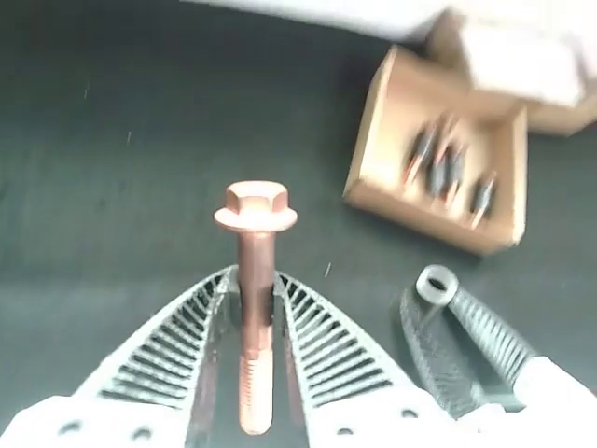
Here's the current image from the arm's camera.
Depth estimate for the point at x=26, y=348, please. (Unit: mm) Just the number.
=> 258
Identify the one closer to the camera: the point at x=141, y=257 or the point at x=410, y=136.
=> point at x=141, y=257
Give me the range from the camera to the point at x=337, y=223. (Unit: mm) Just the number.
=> 370
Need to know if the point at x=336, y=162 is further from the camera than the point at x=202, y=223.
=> Yes.
